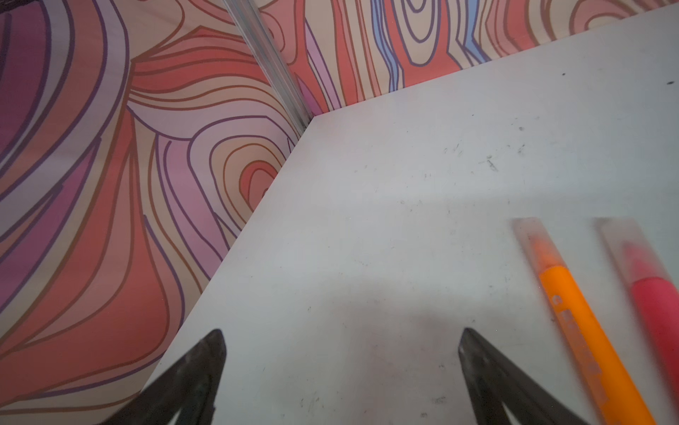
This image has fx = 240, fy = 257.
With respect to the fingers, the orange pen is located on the right.
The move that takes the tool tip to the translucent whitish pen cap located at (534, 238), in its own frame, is 12.6 centimeters right, 0.2 centimeters up and 6.8 centimeters forward.
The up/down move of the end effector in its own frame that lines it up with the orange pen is 2.5 centimeters down.
